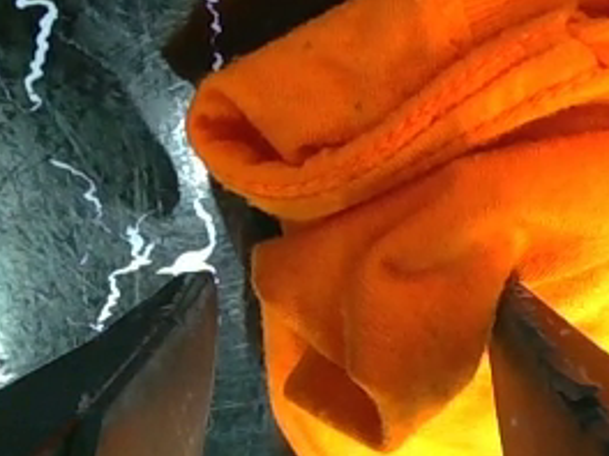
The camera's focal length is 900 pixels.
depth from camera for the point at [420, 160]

0.121 meters

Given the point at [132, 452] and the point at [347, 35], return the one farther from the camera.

the point at [347, 35]

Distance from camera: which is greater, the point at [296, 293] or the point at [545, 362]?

the point at [296, 293]

